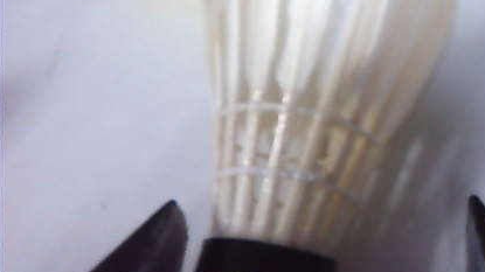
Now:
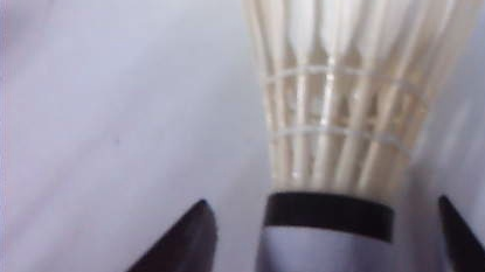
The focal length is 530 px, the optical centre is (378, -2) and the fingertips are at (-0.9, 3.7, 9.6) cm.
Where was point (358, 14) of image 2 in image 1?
[318, 48]
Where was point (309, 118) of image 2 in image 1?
[255, 158]
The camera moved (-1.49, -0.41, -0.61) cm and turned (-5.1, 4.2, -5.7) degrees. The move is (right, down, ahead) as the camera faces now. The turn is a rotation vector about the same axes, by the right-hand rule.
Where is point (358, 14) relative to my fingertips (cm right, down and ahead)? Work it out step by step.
Match in image 1: (318, 48)
Lens distortion: small
Corrected for the turn = (318, 48) rotated by (5.1, -4.2, 5.7) degrees = (276, -7)
Disparity in x = 276 - 358 = -82 px
Pixels from centre = 276 - 378 = -102 px
Depth = (focal length * move right - pixels from centre * move ahead) / disparity = (530 * (-1.49) - (-102) * (-0.61)) / (-82) = (-789.7 - 62.22) / (-82) = -851.92 / (-82) = 10.4 cm
Right of the camera = (x - centre x) * depth / focal length = (358 - 378) * 10.4 / 530 = -0.4 cm
Down from the camera = (y - centre y) * depth / focal length = (14 - (-2)) * 10.4 / 530 = 0.3 cm
Offset = (right, down, depth) - fingertips = (-0.4, 0.3, 10.4) - (-0.9, 3.7, 9.6) = (0.5, -3.4, 0.8) cm
Would the fingertips close on that exact spot? no
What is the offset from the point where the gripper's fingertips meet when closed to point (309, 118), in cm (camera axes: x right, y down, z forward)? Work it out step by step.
Match in image 1: (255, 158)
Lens distortion: small
Corrected for the turn = (255, 158) rotated by (5.1, -4.2, 5.7) degrees = (203, 96)
Disparity in x = 203 - 309 = -106 px
Pixels from centre = 203 - 378 = -175 px
Depth = (focal length * move right - pixels from centre * move ahead) / disparity = (530 * (-1.49) - (-175) * (-0.61)) / (-106) = (-789.7 - 106.75) / (-106) = -896.45 / (-106) = 8.5 cm
Right of the camera = (x - centre x) * depth / focal length = (309 - 378) * 8.5 / 530 = -1.1 cm
Down from the camera = (y - centre y) * depth / focal length = (118 - (-2)) * 8.5 / 530 = 1.9 cm
Offset = (right, down, depth) - fingertips = (-1.1, 1.9, 8.5) - (-0.9, 3.7, 9.6) = (-0.2, -1.8, -1.1) cm
Would the fingertips close on that exact spot? no
